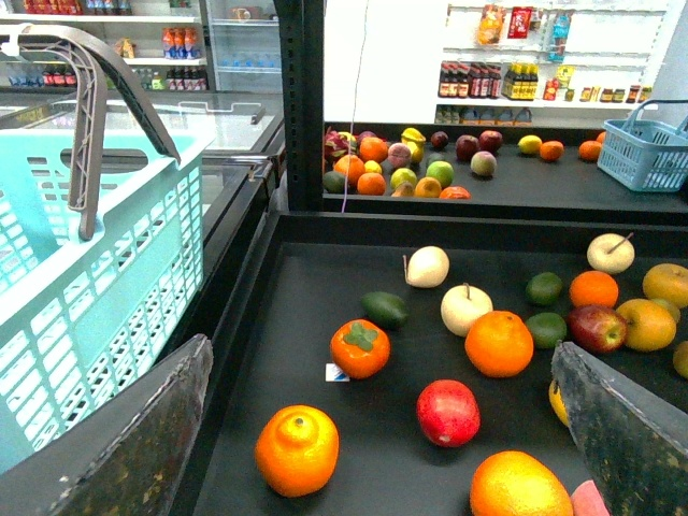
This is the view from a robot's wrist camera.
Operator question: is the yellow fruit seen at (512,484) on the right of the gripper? Yes
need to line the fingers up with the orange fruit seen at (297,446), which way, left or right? I'm going with left.
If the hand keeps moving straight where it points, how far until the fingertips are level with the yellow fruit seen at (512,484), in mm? 184 millimeters more.
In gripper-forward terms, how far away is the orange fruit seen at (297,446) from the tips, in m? Around 0.217 meters to go.
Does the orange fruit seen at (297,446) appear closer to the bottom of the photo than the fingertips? Yes.
